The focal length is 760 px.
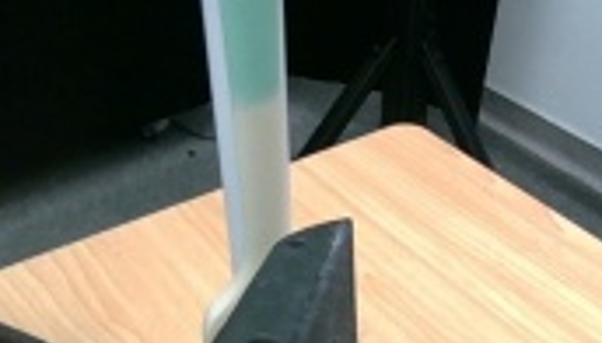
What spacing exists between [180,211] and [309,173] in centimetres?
11.8

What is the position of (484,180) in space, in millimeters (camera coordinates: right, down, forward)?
(166, 7, 673)

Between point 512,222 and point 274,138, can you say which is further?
point 512,222

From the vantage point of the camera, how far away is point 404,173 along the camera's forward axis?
2.253 feet

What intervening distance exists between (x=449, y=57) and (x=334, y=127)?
31.1cm

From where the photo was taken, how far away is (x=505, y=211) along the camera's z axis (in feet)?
2.076

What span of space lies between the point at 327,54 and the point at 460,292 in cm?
146.0

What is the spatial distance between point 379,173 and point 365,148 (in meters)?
0.041

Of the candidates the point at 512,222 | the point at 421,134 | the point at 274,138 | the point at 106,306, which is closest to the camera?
the point at 274,138

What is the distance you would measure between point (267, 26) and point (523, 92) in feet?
5.821

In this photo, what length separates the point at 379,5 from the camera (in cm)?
197.6

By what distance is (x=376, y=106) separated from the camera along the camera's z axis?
7.113ft

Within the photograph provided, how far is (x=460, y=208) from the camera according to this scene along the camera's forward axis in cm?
64.0

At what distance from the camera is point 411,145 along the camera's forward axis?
724 millimetres

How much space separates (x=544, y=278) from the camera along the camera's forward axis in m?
0.560

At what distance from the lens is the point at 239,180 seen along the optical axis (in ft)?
0.661

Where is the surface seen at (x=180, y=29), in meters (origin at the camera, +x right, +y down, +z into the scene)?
(-0.248, -0.304, 1.762)

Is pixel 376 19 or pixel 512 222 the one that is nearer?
pixel 512 222

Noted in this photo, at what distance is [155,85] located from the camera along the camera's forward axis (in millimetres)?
1794

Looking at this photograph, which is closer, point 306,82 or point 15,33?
point 15,33

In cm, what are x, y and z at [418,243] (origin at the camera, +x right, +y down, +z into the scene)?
(9.4, 5.7, 60.2)

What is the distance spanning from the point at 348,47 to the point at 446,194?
1373mm

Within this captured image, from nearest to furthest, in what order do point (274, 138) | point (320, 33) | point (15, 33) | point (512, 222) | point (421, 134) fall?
point (274, 138) → point (512, 222) → point (421, 134) → point (15, 33) → point (320, 33)
